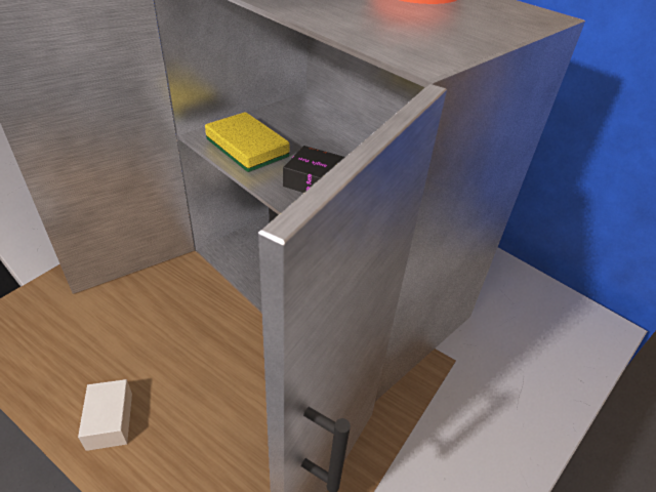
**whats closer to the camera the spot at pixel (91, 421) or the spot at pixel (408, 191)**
the spot at pixel (408, 191)

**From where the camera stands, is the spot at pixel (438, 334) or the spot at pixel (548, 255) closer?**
the spot at pixel (438, 334)

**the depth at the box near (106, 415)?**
about 599 mm

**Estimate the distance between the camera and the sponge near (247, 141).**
about 673 mm

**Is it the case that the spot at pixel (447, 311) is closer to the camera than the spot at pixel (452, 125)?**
nope

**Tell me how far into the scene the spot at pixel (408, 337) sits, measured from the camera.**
about 630 mm

